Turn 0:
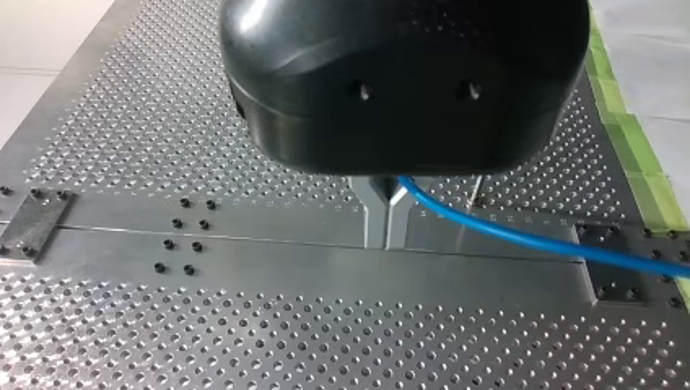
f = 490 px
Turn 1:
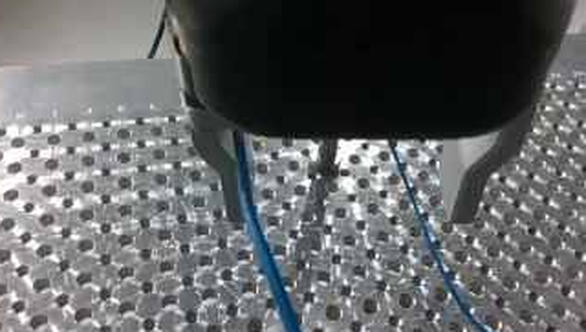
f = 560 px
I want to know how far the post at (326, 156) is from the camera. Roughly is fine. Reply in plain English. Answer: 336 mm from the camera.
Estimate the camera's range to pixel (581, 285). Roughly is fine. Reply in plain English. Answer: I'd estimate 303 mm.
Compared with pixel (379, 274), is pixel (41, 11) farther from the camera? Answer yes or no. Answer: Yes.
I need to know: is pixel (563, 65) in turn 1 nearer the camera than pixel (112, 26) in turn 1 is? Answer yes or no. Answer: Yes.
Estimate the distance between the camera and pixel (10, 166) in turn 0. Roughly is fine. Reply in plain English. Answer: About 606 mm from the camera.
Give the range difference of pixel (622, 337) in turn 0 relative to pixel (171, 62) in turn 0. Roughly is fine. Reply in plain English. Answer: Around -281 mm, I think.
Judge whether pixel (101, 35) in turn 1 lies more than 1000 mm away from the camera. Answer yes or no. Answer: Yes.
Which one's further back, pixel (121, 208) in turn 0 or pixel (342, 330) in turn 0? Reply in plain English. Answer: That's pixel (121, 208) in turn 0.
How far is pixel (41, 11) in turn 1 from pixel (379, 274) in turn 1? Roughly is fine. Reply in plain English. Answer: ~1573 mm
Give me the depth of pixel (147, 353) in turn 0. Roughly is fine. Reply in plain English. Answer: It's about 456 mm away.
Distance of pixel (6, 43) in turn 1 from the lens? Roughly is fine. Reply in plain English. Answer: 1500 mm, roughly.
